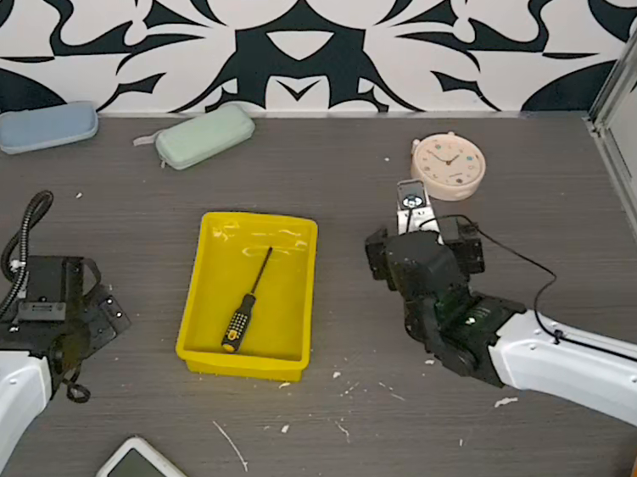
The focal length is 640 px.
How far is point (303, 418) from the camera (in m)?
0.877
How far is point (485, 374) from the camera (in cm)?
63.4
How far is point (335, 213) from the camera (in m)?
1.101
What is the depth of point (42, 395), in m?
0.588
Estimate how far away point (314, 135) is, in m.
1.218
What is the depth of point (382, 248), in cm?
79.3
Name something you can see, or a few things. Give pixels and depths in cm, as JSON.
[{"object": "pink round clock", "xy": [446, 166], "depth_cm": 112.4}, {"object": "blue pencil case", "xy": [23, 131], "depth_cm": 118.8}, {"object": "green pencil case", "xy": [187, 144], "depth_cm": 116.7}]
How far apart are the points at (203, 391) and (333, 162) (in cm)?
47.5
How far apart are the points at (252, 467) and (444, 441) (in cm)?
25.6
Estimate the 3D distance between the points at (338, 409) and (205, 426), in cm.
18.3
